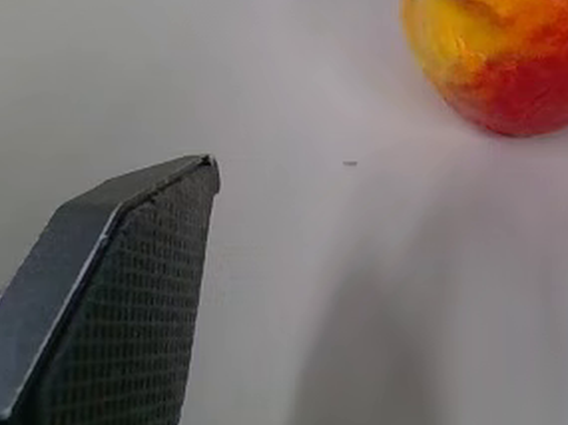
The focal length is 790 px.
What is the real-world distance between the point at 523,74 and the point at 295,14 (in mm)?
66

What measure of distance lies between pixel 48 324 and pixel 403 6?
11.2 centimetres

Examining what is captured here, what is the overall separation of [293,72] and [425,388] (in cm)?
7.8

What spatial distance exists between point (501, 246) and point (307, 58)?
6.3 cm

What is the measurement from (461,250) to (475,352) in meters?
0.021

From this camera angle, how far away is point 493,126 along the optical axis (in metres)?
0.157

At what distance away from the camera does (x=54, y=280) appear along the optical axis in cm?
7.0

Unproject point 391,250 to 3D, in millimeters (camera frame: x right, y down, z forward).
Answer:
(20, 7, 148)

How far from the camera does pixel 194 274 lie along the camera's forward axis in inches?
3.80

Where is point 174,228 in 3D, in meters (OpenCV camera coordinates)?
(-0.012, 0.002, 0.090)

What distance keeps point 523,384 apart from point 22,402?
3.59 inches

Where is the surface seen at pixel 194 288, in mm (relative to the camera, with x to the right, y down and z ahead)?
(-10, 9, 96)

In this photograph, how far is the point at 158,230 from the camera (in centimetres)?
8.4

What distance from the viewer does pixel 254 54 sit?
0.178 metres

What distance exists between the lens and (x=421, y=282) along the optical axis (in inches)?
5.63

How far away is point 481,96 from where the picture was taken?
0.477 ft

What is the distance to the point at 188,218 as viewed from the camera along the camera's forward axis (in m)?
0.095

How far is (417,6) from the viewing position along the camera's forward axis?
0.148m
